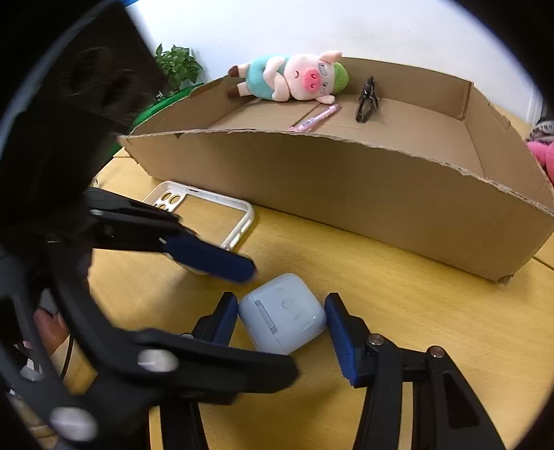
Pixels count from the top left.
* **range to the cardboard box at pixel x=349, y=182:** 11.5 cm
* **the pink pen at pixel x=316, y=119 observed depth:** 28.2 cm
* **deeper object, the pig plush at pixel x=297, y=78 vs the surface at x=142, y=141:** The pig plush at pixel x=297, y=78
* **viewer distance to the white earbud case at pixel x=282, y=317:** 10.2 cm
* **the plant at pixel x=176, y=67 camera range:** 88.3 cm
* **Euclidean the white earbud case at pixel x=282, y=317–the pig plush at pixel x=297, y=78:** 36.9 cm
